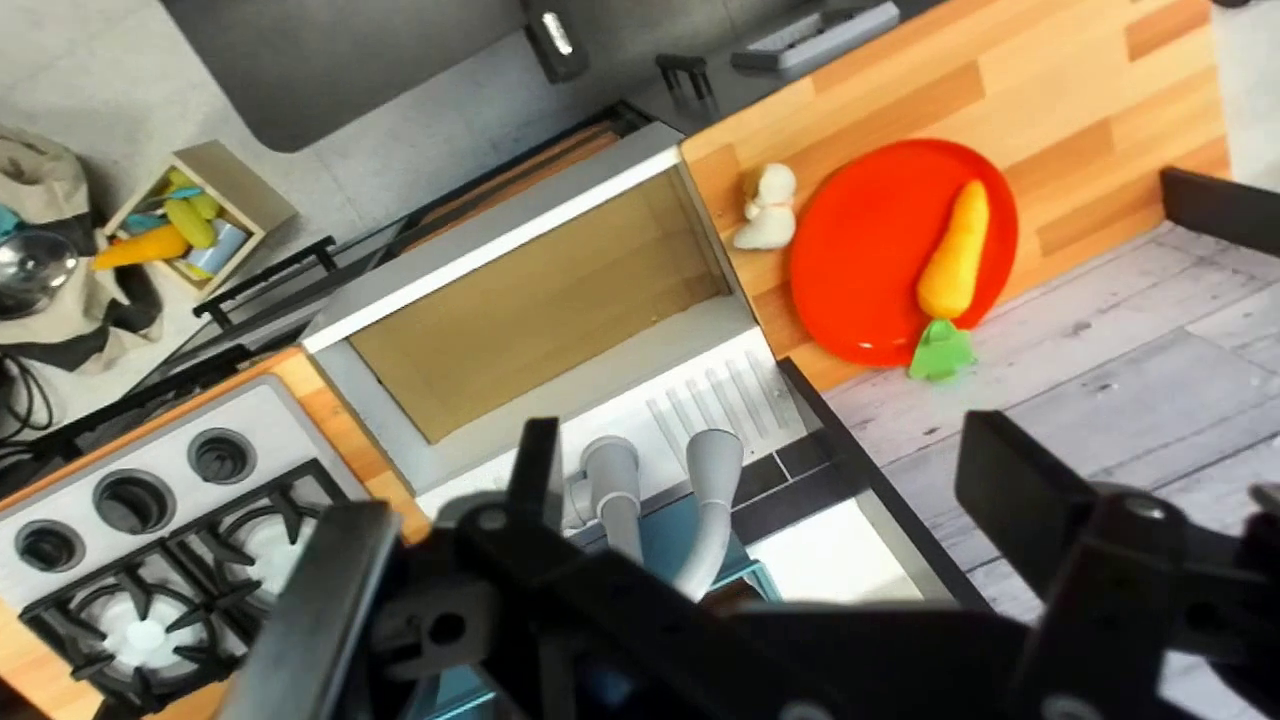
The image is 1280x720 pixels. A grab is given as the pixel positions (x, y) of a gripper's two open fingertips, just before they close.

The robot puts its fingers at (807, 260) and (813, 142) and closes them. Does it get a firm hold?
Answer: No

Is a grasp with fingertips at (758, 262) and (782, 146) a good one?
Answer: Yes

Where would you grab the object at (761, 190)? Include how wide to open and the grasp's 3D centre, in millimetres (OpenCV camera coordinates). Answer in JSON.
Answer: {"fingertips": [[731, 205], [799, 205]], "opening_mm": 52, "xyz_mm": [93, -116, 547]}

